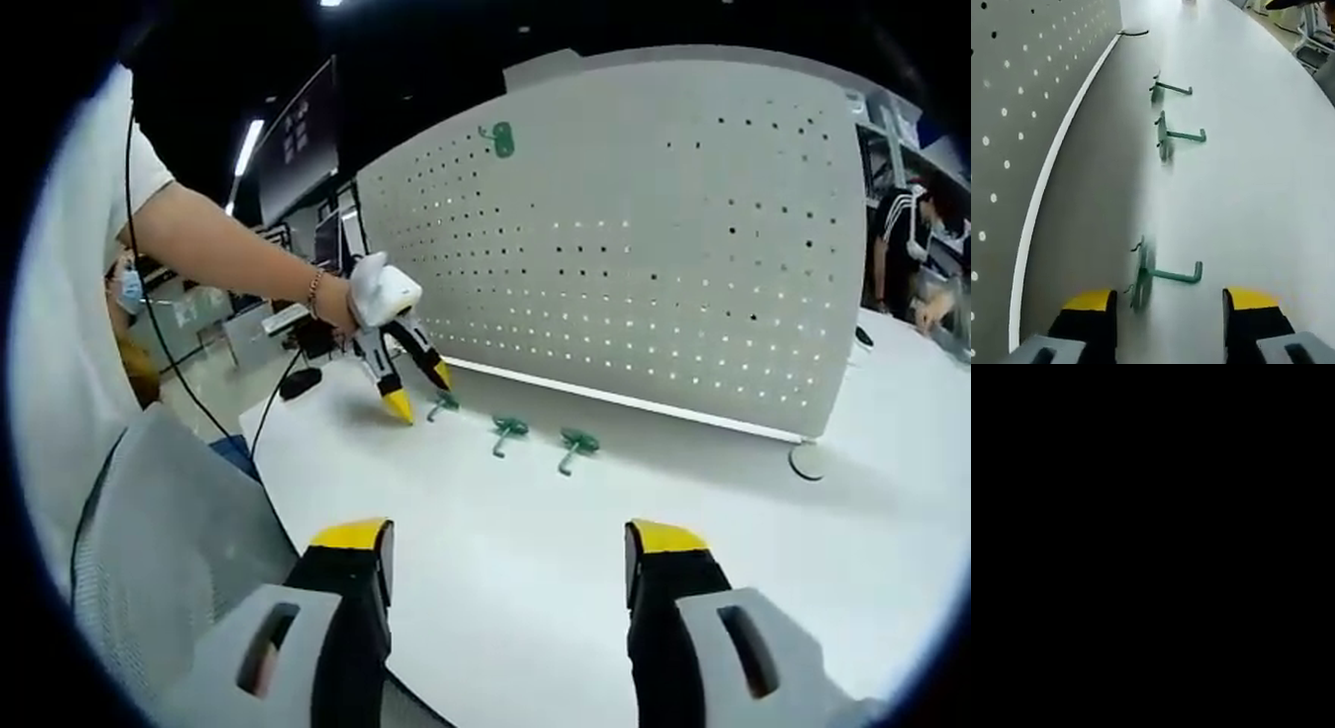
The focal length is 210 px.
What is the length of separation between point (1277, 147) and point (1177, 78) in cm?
14.6

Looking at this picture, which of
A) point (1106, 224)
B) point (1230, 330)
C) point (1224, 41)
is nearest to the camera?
point (1230, 330)

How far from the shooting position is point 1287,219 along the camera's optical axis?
13.6 cm

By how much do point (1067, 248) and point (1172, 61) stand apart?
0.27 meters

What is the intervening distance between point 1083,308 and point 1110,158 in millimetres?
123

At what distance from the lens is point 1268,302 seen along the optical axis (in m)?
0.08

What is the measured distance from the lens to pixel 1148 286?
4.81 inches

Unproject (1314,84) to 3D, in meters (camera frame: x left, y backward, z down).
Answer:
(-0.264, -0.243, -0.169)

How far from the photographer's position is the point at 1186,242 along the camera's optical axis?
0.14 metres

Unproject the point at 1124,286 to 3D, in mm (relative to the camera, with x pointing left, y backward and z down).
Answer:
(19, -123, 67)

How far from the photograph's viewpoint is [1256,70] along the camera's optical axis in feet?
0.82

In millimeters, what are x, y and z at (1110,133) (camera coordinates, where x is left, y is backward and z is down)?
(41, -194, -47)

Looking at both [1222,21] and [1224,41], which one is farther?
[1222,21]

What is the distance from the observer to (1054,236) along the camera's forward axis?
0.472 feet

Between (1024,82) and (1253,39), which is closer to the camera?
(1024,82)

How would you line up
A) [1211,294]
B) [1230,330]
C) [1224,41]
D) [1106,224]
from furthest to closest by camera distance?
[1224,41] > [1106,224] > [1211,294] > [1230,330]

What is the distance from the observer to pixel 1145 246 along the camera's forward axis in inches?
5.39

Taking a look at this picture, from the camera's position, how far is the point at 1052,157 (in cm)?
18.2

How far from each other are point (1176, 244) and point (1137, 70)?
0.754ft

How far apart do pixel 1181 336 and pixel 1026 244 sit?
0.431 feet

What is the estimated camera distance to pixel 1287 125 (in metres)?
0.19

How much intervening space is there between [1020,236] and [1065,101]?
140 mm

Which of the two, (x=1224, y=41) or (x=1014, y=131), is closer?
(x=1014, y=131)
